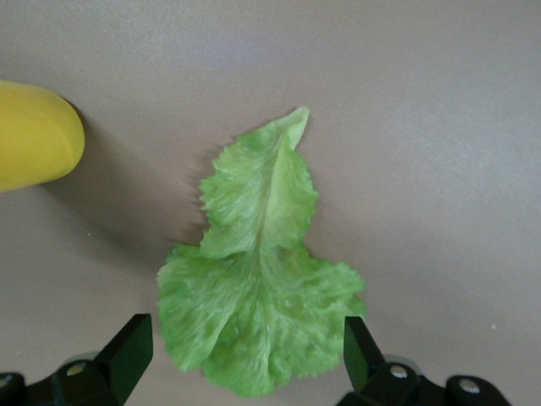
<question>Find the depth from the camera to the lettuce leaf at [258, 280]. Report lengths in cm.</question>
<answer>18.2 cm</answer>
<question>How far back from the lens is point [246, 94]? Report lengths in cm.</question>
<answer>17.0 cm</answer>
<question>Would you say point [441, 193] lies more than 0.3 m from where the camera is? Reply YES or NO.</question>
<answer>NO</answer>
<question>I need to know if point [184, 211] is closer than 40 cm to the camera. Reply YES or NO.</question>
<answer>YES</answer>
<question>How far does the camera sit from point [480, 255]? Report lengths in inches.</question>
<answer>7.7 in</answer>
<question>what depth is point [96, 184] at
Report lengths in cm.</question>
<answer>17.7 cm</answer>
